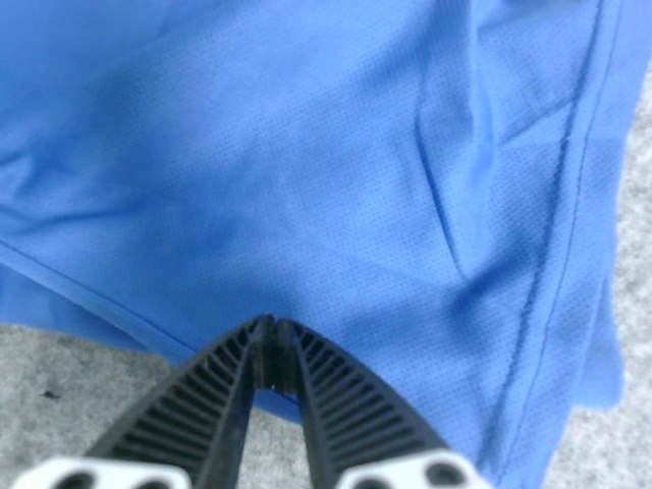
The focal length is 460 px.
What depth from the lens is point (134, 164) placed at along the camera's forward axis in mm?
160

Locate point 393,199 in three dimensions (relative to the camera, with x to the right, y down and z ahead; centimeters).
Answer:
(2.5, -1.4, 15.3)

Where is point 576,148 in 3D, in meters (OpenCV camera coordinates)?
(0.084, -0.030, 0.151)

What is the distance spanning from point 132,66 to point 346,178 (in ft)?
0.277

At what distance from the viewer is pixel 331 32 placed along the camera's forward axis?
0.158 meters

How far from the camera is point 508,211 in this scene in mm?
152

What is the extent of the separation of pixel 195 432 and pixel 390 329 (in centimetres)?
7.7

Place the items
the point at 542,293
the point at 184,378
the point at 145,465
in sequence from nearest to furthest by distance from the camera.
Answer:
the point at 145,465 < the point at 184,378 < the point at 542,293

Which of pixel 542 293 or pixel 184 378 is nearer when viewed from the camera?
pixel 184 378

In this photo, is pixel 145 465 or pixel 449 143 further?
pixel 449 143

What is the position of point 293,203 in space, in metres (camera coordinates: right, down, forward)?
(-0.008, -0.012, 0.155)

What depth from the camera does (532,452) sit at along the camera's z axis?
13.7 cm

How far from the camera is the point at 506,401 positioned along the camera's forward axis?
13.8 centimetres

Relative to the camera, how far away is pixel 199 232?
0.157 meters

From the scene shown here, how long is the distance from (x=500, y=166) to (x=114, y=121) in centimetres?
13.3

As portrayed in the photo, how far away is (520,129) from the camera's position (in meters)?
0.155

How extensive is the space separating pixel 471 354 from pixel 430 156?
2.53 inches

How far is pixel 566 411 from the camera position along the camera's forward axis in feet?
0.451

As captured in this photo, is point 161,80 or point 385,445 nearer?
point 385,445

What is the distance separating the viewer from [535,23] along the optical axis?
0.156 m

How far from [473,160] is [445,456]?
3.99 inches

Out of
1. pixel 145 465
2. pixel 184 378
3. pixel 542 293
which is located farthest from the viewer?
pixel 542 293

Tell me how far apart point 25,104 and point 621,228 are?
0.208 metres
